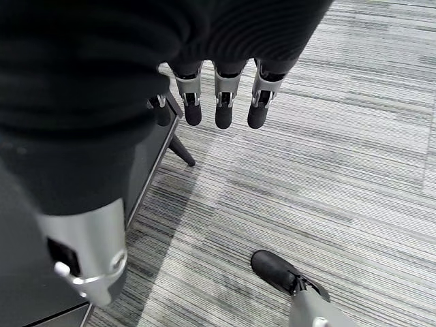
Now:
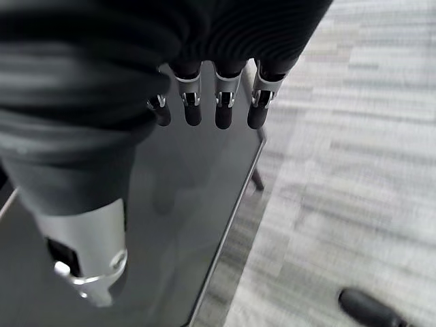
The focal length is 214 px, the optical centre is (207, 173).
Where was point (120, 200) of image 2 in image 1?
on the gripper
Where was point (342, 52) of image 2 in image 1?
hidden
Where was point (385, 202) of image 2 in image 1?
[296, 175]
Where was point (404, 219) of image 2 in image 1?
[309, 189]
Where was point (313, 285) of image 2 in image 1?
[230, 250]
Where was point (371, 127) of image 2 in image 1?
[292, 105]
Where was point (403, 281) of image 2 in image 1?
[303, 242]
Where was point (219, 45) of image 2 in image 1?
on the gripper
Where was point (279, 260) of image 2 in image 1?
[203, 231]
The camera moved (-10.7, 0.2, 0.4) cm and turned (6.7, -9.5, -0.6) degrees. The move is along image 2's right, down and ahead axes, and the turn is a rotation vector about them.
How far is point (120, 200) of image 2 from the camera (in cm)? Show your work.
Match in image 1: it moves with the camera, so can't triangulate
Depth by eye ~ 7.2 cm
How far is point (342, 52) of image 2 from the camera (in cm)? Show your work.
Match in image 1: hidden, so can't triangulate
Depth by eye ~ 78.8 cm
